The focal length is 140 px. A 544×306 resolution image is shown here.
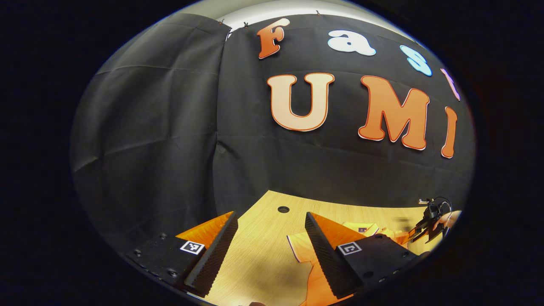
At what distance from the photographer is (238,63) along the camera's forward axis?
598 mm

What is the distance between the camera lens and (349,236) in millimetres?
81

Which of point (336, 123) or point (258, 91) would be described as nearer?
point (336, 123)

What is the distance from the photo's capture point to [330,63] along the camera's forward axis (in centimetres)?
41.4

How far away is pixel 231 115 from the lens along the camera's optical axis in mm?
678

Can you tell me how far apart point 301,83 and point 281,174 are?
1.696 feet

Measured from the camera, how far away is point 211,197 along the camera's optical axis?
73.4 cm

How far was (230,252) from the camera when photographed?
31.5 cm

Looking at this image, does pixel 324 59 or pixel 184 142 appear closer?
pixel 324 59

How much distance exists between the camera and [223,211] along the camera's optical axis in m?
0.779

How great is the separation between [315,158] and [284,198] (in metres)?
0.285

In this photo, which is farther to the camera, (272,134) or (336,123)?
(272,134)

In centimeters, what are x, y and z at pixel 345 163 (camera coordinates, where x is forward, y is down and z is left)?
(52.4, 3.5, -31.3)

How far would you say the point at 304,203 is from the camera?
0.625 m

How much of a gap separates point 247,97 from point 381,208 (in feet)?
3.226

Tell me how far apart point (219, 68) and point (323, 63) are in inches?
22.91

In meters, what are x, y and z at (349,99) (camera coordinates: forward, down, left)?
(0.434, -0.258, -0.309)

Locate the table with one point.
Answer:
(263,264)

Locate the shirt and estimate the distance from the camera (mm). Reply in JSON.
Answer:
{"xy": [304, 248], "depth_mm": 343}
